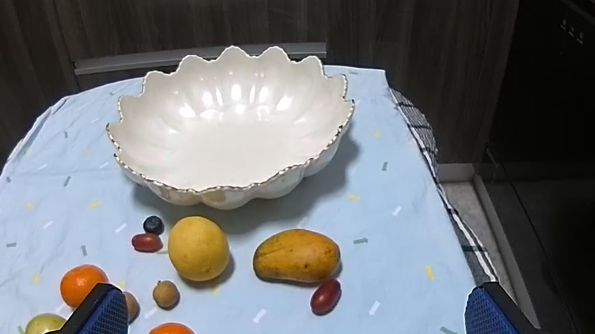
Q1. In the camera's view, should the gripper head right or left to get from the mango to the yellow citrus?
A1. left

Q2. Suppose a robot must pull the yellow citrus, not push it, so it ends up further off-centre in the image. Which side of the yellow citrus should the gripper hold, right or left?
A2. left

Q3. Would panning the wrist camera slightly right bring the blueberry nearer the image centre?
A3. no

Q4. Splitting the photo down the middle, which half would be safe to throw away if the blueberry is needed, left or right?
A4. right

